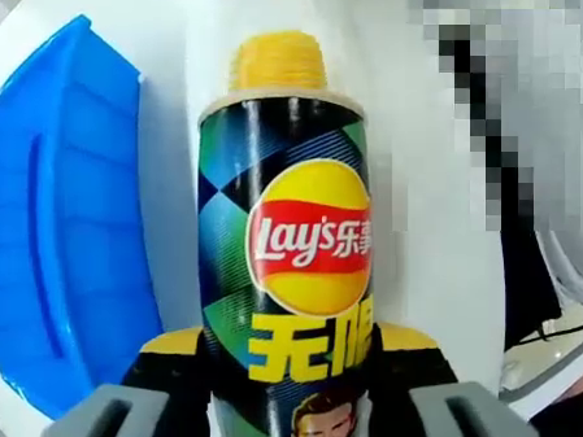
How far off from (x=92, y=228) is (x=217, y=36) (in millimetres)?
143

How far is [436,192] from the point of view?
13.0 cm

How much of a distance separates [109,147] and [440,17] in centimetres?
22.8

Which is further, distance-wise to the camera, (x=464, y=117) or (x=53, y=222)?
(x=464, y=117)

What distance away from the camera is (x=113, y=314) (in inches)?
4.11

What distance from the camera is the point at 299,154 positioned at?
7.4 cm

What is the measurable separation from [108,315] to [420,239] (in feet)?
0.52

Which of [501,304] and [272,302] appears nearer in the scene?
[272,302]

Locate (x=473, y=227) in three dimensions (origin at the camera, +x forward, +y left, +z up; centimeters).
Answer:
(12.7, -10.0, -0.7)

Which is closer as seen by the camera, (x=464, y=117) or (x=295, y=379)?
(x=295, y=379)

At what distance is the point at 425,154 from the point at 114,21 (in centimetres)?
28.5

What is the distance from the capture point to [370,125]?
136mm

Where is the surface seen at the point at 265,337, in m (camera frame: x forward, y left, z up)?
(0.071, 0.007, -0.033)

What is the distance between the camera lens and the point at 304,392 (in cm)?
7.0

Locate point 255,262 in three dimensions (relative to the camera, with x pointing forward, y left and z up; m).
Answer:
(0.072, 0.010, -0.012)

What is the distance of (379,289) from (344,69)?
123 mm

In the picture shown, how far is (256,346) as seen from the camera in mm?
71

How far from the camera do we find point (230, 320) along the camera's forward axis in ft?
0.24

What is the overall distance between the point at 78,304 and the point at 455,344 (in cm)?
18.8

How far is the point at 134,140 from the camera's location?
5.77 inches

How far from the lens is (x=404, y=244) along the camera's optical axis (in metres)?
0.13
